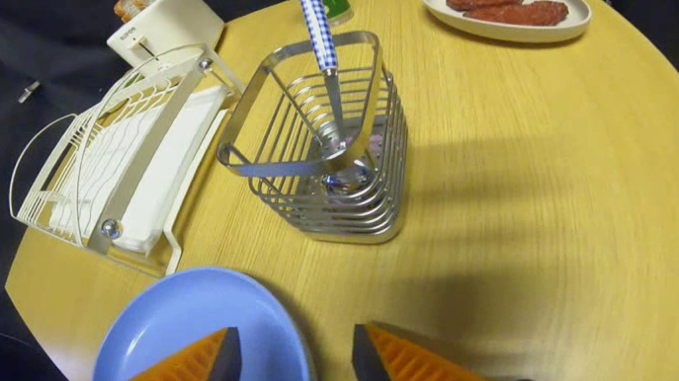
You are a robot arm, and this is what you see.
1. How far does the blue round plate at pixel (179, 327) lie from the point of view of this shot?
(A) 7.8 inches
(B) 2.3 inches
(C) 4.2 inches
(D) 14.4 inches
A
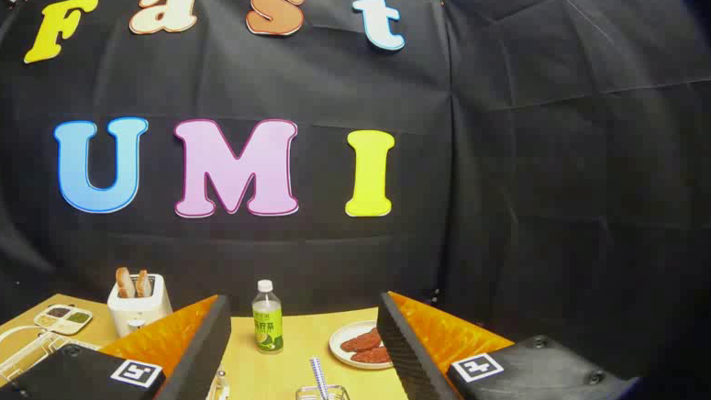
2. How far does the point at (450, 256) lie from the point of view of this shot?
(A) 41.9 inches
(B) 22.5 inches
A
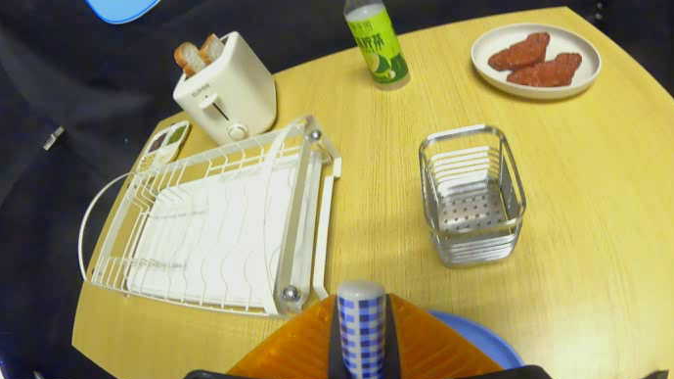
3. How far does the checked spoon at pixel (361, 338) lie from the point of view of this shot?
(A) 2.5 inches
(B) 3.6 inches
B
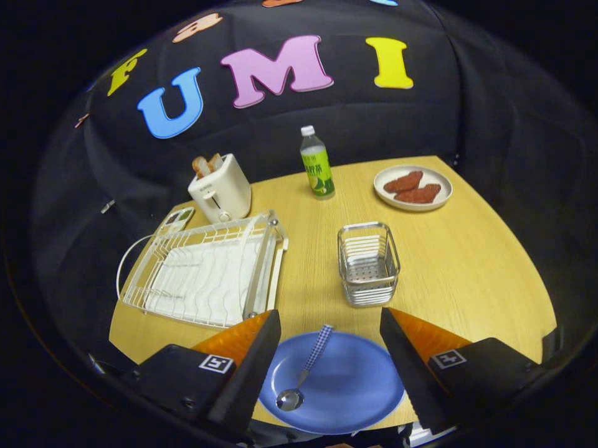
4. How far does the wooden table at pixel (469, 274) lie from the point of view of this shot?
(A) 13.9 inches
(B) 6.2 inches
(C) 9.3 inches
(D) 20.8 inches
C
